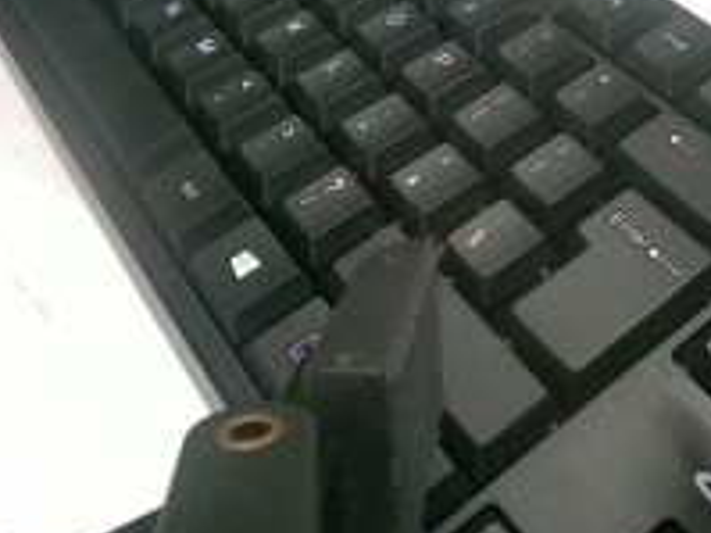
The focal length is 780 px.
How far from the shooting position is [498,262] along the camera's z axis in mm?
136

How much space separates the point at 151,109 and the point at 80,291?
0.042 meters

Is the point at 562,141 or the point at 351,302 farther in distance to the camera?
the point at 562,141

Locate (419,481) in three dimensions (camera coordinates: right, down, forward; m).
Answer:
(0.007, 0.022, 0.082)

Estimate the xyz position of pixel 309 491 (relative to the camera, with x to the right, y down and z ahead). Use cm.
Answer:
(-0.3, 1.8, 6.3)

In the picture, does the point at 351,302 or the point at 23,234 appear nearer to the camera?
the point at 351,302

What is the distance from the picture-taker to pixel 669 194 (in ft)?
0.443

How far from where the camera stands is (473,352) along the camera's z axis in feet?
0.422

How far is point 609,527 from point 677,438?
1.8 centimetres

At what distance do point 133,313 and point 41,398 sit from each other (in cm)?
2.4

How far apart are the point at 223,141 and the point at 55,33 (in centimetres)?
6.5

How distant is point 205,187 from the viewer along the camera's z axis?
0.540ft

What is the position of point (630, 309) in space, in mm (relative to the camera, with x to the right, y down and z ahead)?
(46, 7, 125)

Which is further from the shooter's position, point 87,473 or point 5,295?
point 5,295

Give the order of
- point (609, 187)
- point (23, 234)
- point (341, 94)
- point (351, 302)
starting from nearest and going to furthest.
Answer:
point (351, 302) < point (609, 187) < point (341, 94) < point (23, 234)

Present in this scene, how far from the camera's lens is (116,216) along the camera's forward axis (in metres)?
0.174

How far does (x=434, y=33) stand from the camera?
175 millimetres

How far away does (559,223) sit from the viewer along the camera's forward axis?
0.459 feet

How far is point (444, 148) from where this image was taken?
0.154 metres

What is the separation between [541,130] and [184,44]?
0.089 meters

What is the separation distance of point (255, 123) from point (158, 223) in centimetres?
2.9

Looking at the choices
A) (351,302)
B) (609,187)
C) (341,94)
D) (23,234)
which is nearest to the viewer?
(351,302)

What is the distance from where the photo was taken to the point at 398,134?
158 millimetres
